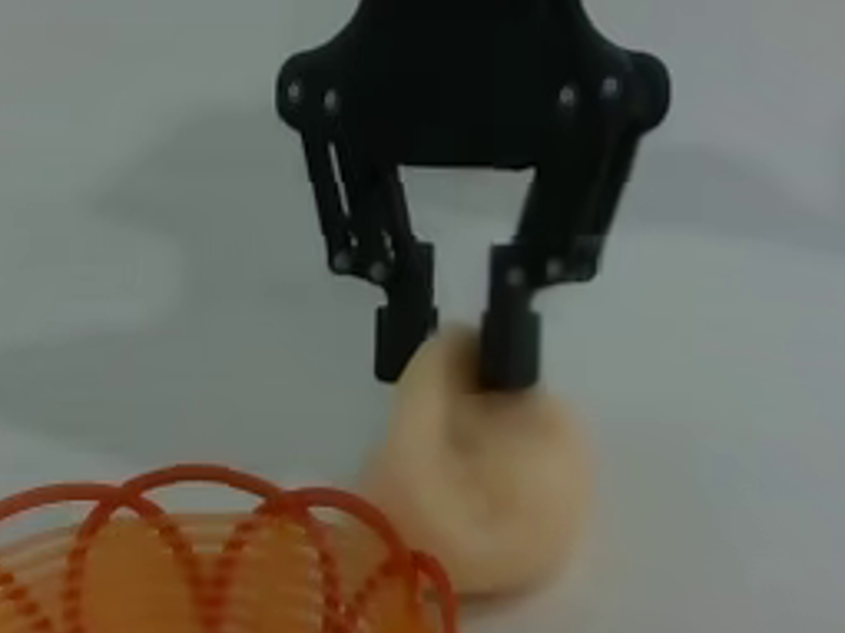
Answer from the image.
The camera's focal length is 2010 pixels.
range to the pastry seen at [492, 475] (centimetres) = 43.4
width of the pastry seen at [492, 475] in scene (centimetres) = 5.0
